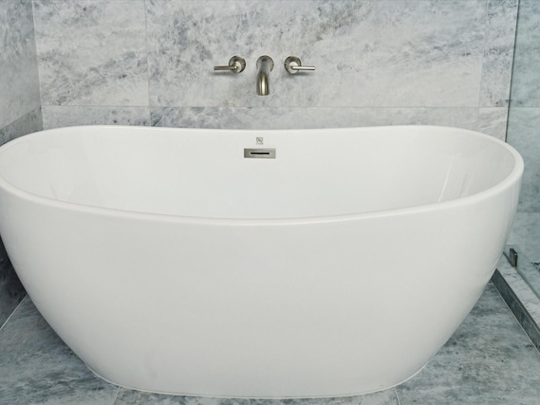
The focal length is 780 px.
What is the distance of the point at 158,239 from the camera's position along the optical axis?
1.91m

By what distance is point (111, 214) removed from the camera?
1923mm

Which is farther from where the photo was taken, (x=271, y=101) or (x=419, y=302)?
(x=271, y=101)

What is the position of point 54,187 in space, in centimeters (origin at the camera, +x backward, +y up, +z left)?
(-265, 5, 74)

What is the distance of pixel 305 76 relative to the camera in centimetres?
300

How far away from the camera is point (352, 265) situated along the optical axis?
6.39 ft

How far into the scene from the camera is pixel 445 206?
6.42ft

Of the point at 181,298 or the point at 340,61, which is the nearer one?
the point at 181,298

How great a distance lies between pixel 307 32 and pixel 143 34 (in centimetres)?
63

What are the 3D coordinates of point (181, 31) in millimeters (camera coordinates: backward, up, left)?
(-2976, 655, 338)

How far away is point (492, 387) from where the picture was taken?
2.32 metres

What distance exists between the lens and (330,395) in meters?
2.26

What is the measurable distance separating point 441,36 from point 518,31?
0.28m

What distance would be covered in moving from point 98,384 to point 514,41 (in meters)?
1.94

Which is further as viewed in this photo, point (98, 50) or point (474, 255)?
point (98, 50)

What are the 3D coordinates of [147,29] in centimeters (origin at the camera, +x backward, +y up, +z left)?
(-298, 66, 47)

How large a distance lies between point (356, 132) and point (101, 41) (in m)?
1.05

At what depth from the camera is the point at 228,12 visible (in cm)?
295

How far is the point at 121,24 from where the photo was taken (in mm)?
2985

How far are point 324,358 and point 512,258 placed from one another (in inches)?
46.9

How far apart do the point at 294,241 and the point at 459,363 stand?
34.4 inches
